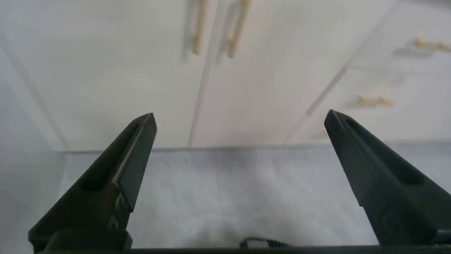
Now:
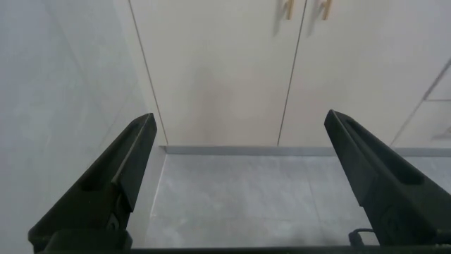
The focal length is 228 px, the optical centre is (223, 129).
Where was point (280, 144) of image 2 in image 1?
[192, 145]
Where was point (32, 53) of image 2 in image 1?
out of view
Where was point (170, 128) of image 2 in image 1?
[70, 135]
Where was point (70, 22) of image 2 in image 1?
out of view
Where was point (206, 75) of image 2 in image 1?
[109, 91]
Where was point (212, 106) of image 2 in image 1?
[118, 118]
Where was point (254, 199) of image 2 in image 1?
[166, 197]
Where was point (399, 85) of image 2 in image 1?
[293, 105]
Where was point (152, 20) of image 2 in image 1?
[27, 33]
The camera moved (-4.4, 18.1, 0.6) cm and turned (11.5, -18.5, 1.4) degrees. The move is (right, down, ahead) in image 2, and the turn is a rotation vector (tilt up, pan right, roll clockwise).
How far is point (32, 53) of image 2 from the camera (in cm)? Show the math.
Same point in image 1: out of view, so can't triangulate
Depth by eye ≈ 32.2 cm
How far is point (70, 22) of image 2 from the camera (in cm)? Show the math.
Same point in image 1: out of view, so can't triangulate
Depth by eye ≈ 39.0 cm
